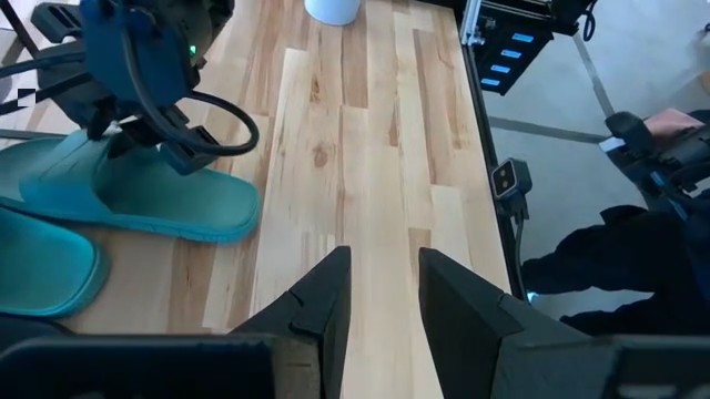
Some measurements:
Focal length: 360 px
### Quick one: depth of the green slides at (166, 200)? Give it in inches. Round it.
The depth is 16 in.

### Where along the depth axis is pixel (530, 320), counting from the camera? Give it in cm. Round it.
6 cm, roughly.

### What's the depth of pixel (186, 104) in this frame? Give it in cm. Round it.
Estimated at 48 cm.

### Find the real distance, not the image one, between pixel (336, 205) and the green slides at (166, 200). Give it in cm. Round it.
Just about 20 cm.

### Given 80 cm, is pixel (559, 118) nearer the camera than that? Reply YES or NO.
NO

